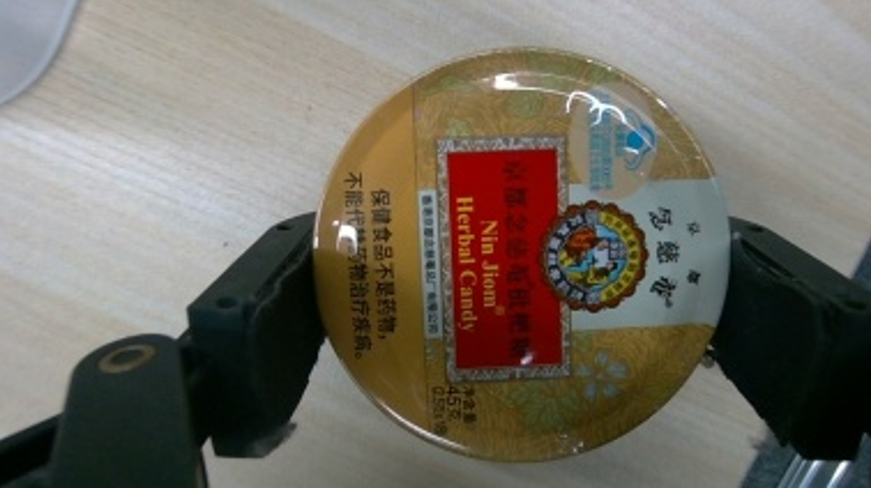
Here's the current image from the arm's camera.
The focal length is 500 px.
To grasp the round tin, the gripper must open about 2.3 inches.
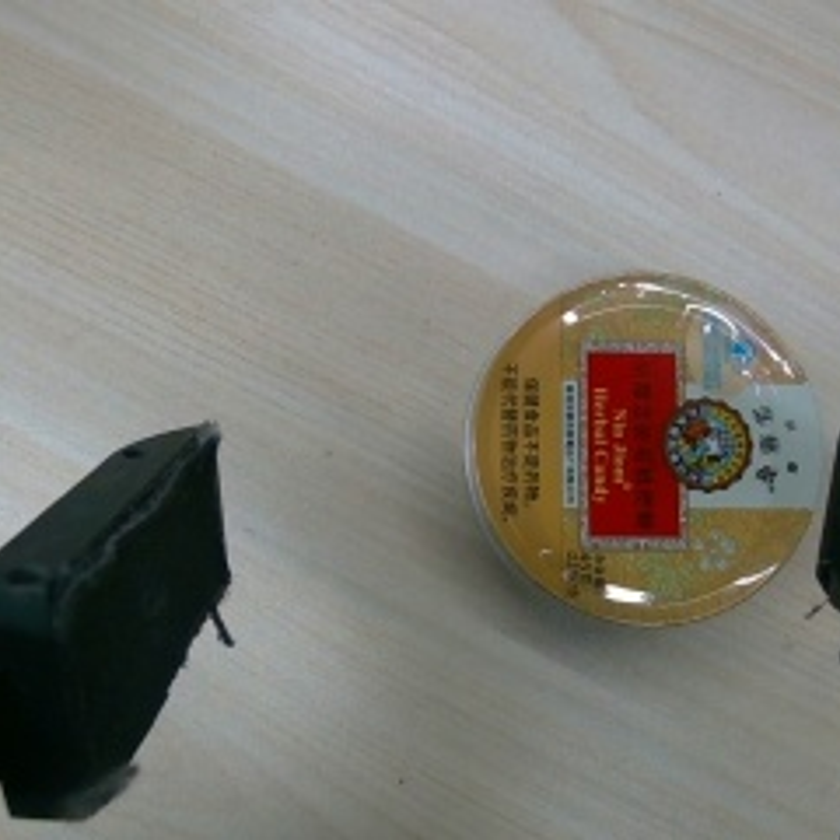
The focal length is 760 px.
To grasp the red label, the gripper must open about 0.6 inches.
